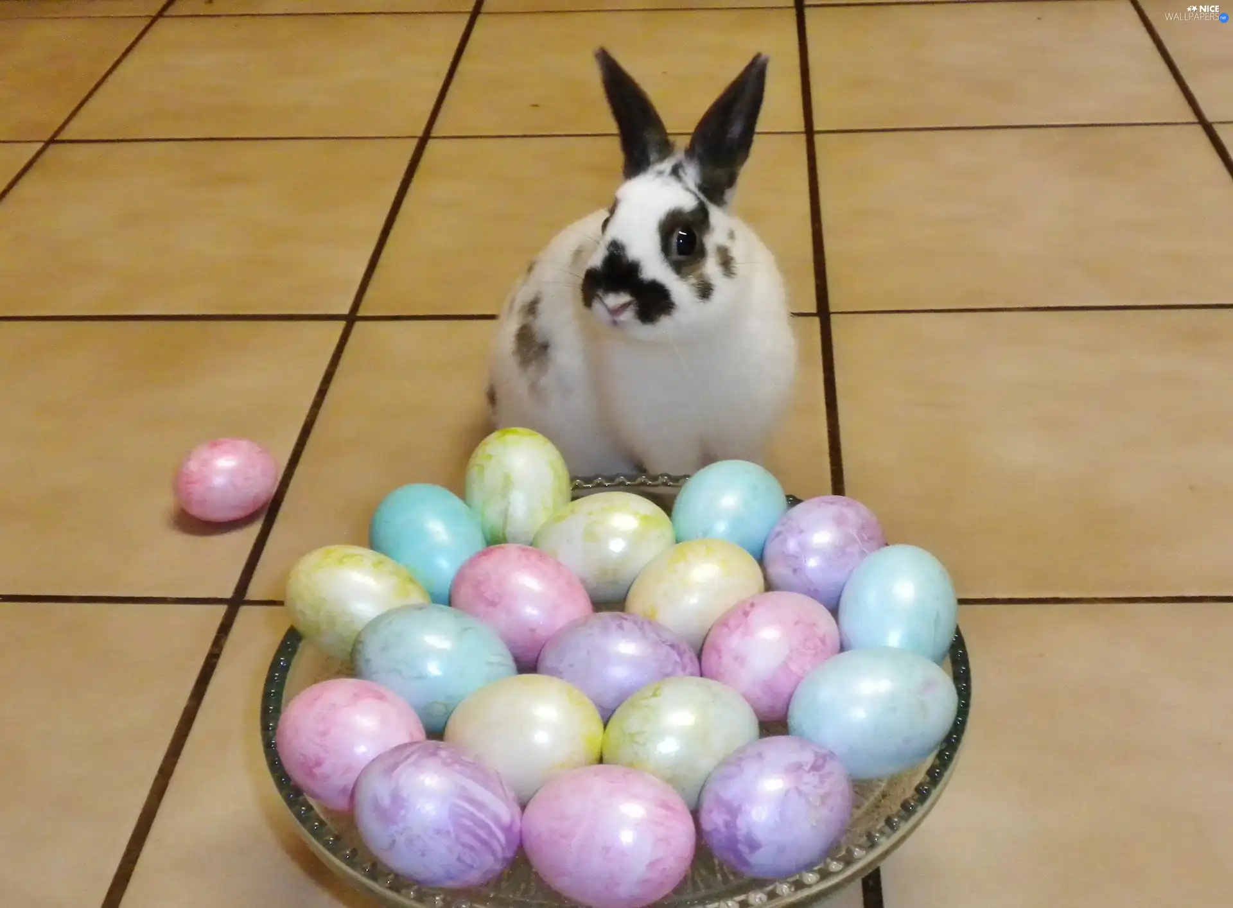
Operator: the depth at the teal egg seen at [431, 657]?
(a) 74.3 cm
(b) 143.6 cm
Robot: a
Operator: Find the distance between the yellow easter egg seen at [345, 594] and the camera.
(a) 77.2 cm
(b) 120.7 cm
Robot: a
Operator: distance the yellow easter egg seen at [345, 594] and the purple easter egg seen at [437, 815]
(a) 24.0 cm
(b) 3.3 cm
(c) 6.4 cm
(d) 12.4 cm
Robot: d
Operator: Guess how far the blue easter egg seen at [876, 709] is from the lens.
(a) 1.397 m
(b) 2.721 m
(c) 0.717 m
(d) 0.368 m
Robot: c
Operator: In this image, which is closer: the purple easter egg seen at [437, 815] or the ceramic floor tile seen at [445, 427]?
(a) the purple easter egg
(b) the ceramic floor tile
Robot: a
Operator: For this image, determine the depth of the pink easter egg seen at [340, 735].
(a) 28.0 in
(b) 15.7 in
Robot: a
